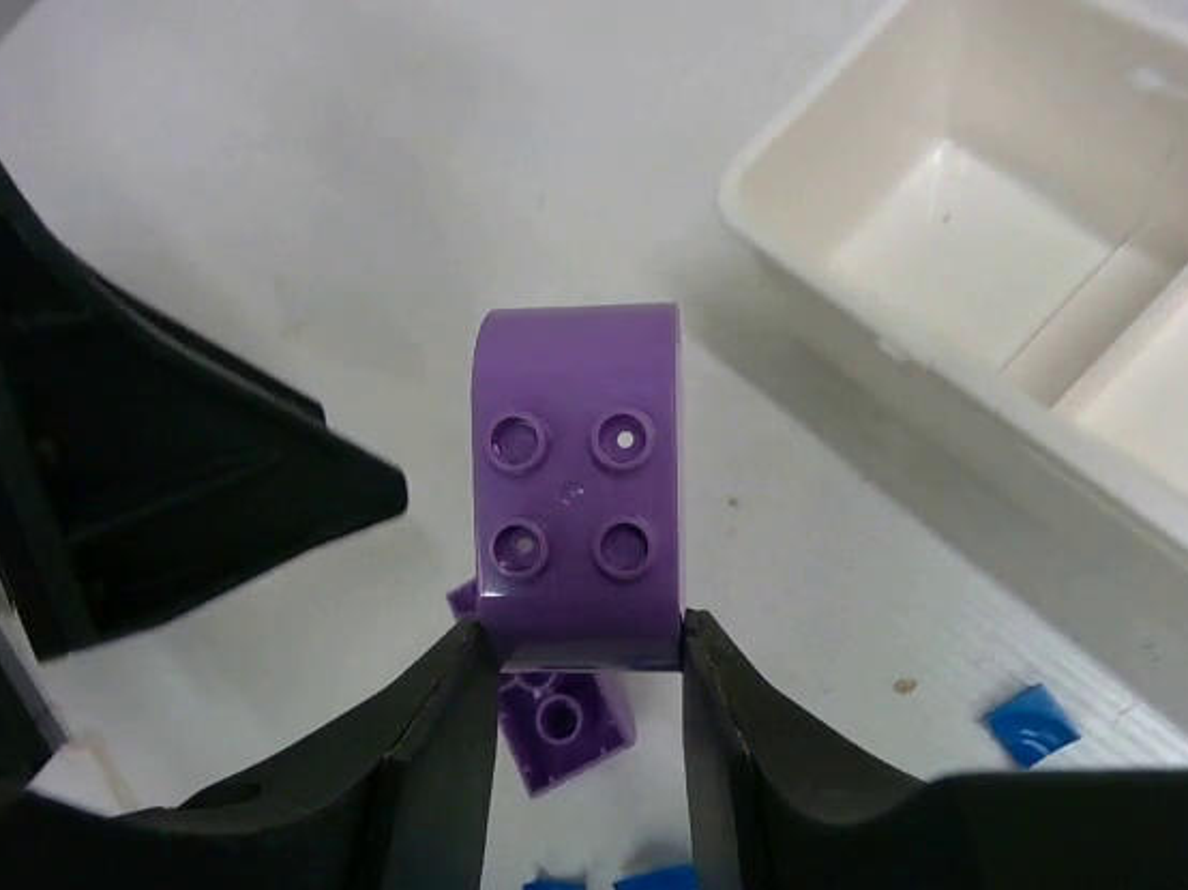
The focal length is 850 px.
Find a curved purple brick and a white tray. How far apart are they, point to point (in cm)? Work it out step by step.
Curved purple brick: at (577, 483), depth ≈ 13.3 cm
White tray: at (897, 354), depth ≈ 19.6 cm
Difference across the image ≈ 7.8 cm
Depth difference = 19.6 - 13.3 = 6.3 cm
Distance = sqrt(difference across the image^2 + depth difference^2) = sqrt(7.8^2 + 6.3^2) = 10.0 cm
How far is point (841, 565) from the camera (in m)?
0.238
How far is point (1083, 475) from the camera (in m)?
0.168
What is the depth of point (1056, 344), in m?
0.234
